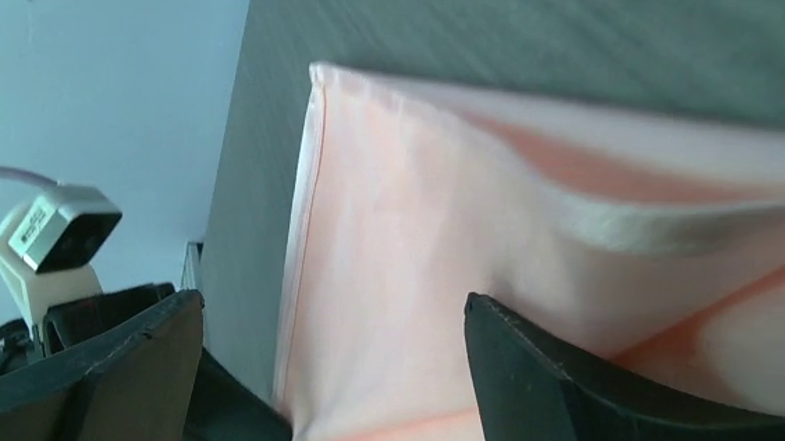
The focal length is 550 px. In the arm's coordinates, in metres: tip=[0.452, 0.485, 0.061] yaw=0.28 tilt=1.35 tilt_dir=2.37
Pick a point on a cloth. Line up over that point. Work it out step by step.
Cloth: at (628, 230)
Where the gripper would land: (454, 303)
Gap right in the picture ≈ 0.065 m
Gap up in the picture ≈ 0.013 m
Picture right, in the arm's axes = (cos(yaw), sin(yaw)) = (cos(0.28), sin(0.28)) = (0.961, 0.276)
Picture up, in the arm's axes = (-sin(yaw), cos(yaw)) = (-0.276, 0.961)
Move = gap right · picture right + gap up · picture up = 0.065 · (0.961, 0.276) + 0.013 · (-0.276, 0.961) = (0.059, 0.030) m
New position = tip + move = (0.452, 0.485) + (0.059, 0.030) = (0.511, 0.515) m
Distance to move = √(0.059² + 0.030²) = 0.066 m
Lined up already (within 0.02 m)? 0.066 ≥ 0.02, so no
